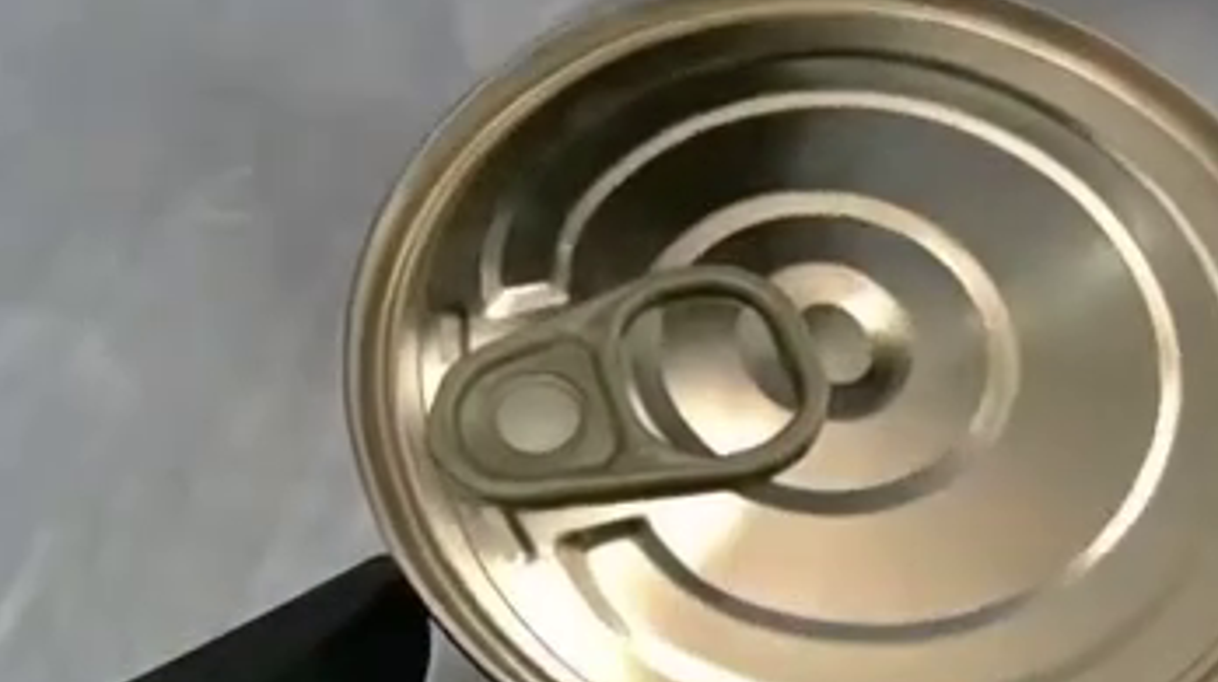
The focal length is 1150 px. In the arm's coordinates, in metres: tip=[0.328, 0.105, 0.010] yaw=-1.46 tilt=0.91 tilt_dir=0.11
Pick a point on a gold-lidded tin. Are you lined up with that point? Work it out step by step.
Gold-lidded tin: at (908, 624)
Going straight down, the gripper lands at: (867, 622)
Gap right in the picture ≈ 0.001 m
Gap up in the picture ≈ -0.007 m
Picture right, in the arm's axes = (cos(yaw), sin(yaw)) = (cos(-1.46), sin(-1.46)) = (0.111, -0.994)
Picture up, in the arm's axes = (-sin(yaw), cos(yaw)) = (0.994, 0.111)
Move = gap right × picture right + gap up × picture up = 0.001 × (0.111, -0.994) + (-0.007) × (0.994, 0.111) = (-0.007, -0.002) m
Goal = tip + move = (0.328, 0.105) + (-0.007, -0.002) = (0.321, 0.103) m
Distance to move = √((-0.007)² + (-0.002)²) = 0.007 m
Lined up (within 0.02 m)? 0.007 < 0.02, so yes
